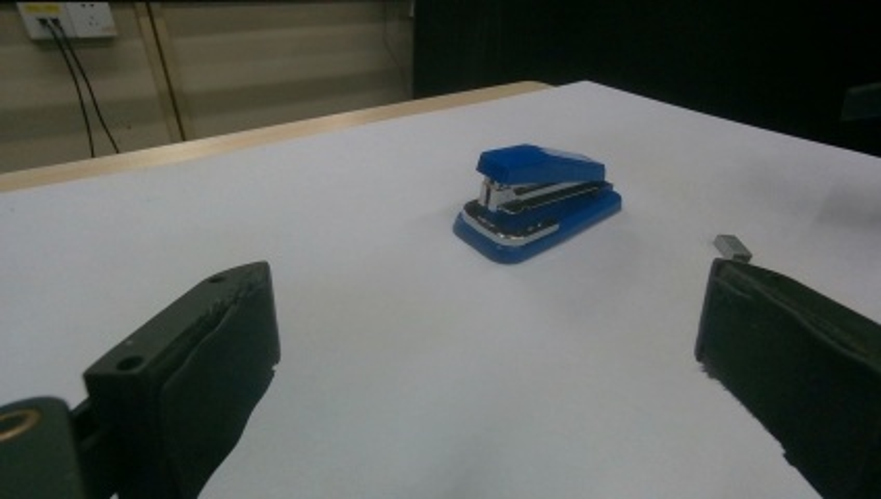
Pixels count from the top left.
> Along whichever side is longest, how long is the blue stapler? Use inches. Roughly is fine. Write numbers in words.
four inches
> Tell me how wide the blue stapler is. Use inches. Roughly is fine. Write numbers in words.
three inches
